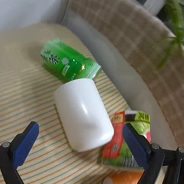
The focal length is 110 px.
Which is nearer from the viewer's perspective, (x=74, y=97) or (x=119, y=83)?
(x=74, y=97)

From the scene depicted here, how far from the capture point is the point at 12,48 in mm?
207

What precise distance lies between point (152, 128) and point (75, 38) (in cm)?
37.6

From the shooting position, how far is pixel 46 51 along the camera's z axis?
0.183 metres

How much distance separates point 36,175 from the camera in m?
0.115

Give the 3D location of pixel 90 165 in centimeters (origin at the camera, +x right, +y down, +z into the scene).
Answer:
(0.2, 13.3, 16.4)

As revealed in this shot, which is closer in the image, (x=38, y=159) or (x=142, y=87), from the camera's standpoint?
(x=38, y=159)

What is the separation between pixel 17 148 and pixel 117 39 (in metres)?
0.300

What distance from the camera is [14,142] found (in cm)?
6.0

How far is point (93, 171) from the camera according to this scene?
161 millimetres

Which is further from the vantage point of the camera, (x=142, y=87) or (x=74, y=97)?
(x=142, y=87)

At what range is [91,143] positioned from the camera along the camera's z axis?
120 mm

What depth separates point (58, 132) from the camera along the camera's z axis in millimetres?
168

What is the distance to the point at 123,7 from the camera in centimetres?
20.1

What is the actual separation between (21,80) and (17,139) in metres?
0.158

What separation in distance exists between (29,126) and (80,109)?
2.53 inches

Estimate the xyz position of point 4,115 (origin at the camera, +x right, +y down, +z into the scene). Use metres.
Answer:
(-0.150, 0.042, 0.138)
